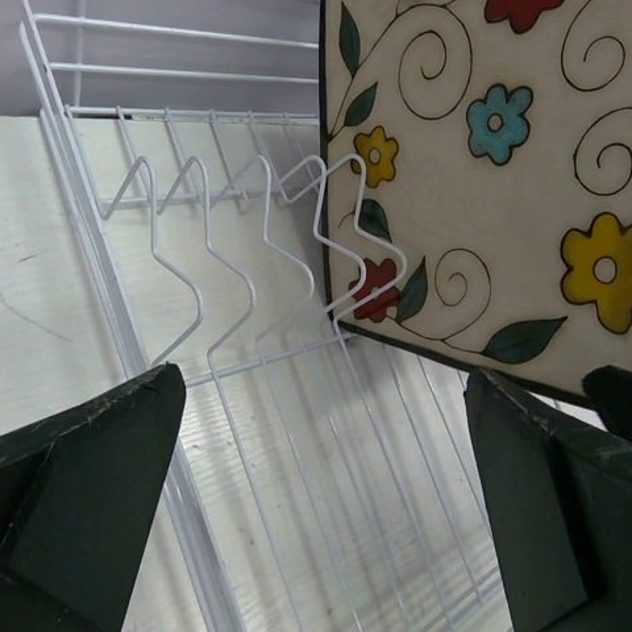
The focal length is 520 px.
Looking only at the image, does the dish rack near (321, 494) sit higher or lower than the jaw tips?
lower
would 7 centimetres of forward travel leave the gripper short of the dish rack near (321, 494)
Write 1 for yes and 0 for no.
0
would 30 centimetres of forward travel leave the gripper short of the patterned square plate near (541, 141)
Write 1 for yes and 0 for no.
0
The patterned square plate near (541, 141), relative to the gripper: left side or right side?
right
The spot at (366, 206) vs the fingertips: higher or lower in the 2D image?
higher
